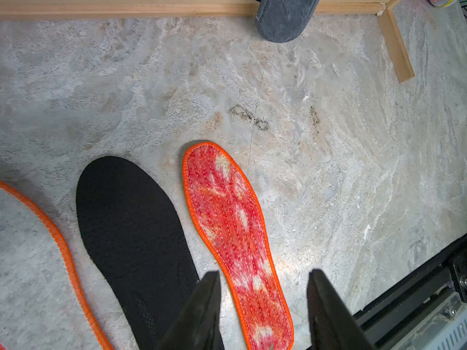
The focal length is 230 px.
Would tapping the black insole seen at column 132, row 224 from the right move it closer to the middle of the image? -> no
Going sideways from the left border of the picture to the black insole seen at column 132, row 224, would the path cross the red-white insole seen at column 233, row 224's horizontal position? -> no
